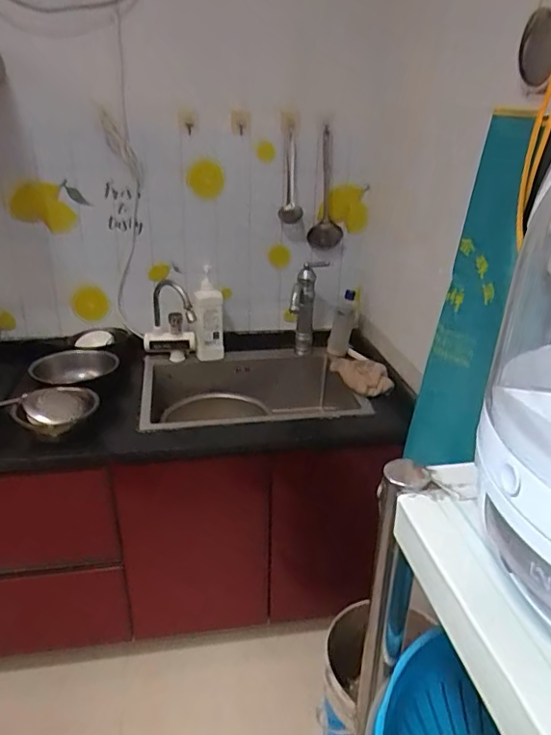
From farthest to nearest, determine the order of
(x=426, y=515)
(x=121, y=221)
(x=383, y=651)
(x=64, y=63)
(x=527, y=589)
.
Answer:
(x=121, y=221)
(x=64, y=63)
(x=383, y=651)
(x=426, y=515)
(x=527, y=589)

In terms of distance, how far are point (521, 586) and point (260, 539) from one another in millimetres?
1395

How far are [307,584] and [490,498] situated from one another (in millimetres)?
1364

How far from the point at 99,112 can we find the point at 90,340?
623mm

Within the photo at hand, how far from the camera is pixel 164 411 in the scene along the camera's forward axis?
5.314ft

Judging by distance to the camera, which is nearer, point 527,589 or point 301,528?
point 527,589

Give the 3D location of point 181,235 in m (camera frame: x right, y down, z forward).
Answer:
(-0.274, -0.384, 1.581)

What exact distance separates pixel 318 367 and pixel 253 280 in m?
0.342

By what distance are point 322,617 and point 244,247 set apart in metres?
1.099

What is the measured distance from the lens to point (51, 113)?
4.474 ft

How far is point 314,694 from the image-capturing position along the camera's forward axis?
149.6 centimetres

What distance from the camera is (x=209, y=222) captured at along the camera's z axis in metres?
1.573

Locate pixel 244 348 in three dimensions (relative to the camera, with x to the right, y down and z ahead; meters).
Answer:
(-0.103, -0.062, 1.783)

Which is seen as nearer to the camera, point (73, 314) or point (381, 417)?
point (381, 417)

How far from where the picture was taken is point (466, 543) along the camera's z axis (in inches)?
15.36

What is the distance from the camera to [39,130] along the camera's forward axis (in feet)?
4.561

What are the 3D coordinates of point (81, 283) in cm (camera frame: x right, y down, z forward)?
(-56.6, -24.6, 157.9)

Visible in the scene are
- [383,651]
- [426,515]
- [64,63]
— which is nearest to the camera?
[426,515]

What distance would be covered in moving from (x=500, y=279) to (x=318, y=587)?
3.495ft

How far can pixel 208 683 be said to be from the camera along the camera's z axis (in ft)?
5.216

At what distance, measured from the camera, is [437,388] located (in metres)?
1.029

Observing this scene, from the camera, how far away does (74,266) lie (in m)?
1.560
